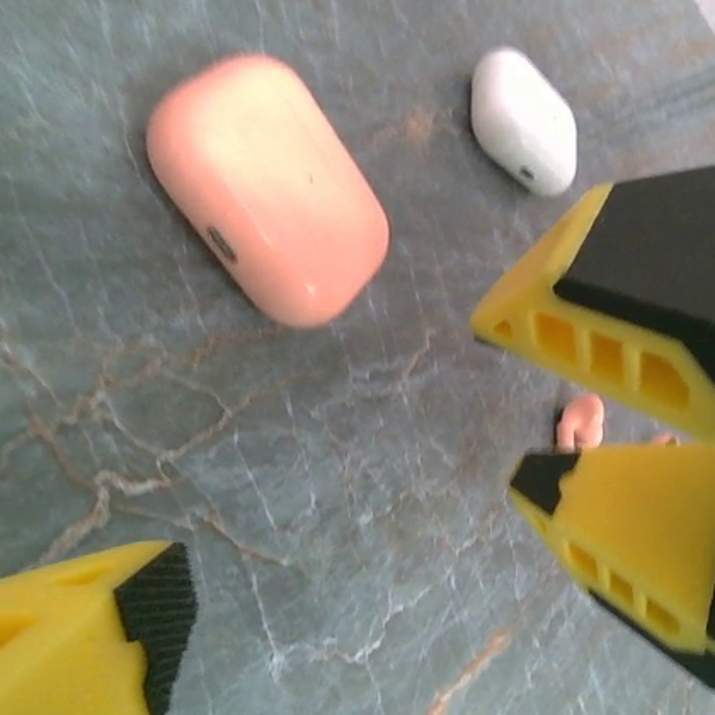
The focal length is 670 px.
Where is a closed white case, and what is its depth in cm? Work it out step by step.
Pixel: (525, 120)
Edge pixels: (474, 70), (573, 178)
Apparent size = sqrt((573 - 474)^2 + (178 - 70)^2) = 147 px
Real size: about 5.9 cm
Depth = focal length * real size / apparent size = 670 * 5.9 / 147 = 26.9 cm
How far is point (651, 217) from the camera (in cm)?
12.3
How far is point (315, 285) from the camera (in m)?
0.149
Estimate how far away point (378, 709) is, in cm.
16.2
